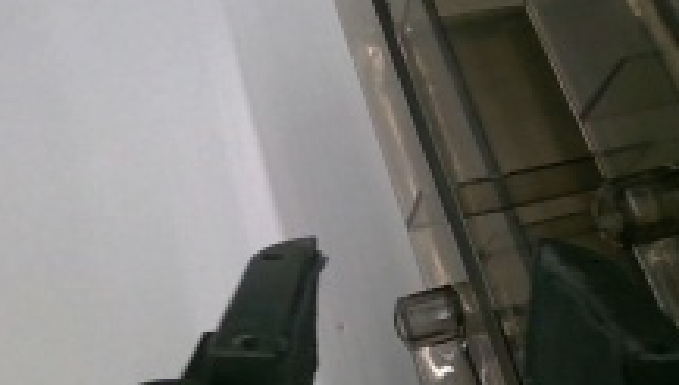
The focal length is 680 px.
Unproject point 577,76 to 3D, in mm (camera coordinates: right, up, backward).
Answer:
(39, 19, -113)

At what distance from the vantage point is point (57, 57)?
20.5 centimetres

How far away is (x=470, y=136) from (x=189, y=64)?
0.092 metres

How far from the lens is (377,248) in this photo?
7.25 inches

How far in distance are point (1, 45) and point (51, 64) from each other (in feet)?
0.055

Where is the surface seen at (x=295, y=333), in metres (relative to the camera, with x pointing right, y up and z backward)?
(-0.005, -0.017, -0.082)

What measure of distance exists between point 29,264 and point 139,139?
45 mm

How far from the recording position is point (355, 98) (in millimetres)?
205

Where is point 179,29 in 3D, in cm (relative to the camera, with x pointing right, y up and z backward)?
(-4.9, 4.9, -21.3)

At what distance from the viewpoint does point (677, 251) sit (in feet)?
0.310

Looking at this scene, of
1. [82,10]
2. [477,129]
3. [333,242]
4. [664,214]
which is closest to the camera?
[664,214]

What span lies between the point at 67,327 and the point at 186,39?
0.304 feet

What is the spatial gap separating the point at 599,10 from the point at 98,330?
0.135 metres

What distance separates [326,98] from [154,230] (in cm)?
6.3

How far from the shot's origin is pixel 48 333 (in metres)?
0.169

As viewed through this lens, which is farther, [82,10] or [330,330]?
[82,10]

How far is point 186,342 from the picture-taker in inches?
6.69

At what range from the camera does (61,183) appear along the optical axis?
188 mm

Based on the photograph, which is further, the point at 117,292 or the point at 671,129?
the point at 117,292

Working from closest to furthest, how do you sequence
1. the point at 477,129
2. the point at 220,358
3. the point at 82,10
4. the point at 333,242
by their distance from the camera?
the point at 220,358, the point at 477,129, the point at 333,242, the point at 82,10

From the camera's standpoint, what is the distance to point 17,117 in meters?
0.196

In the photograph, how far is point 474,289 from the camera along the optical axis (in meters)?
0.105

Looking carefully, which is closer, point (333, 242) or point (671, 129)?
point (671, 129)
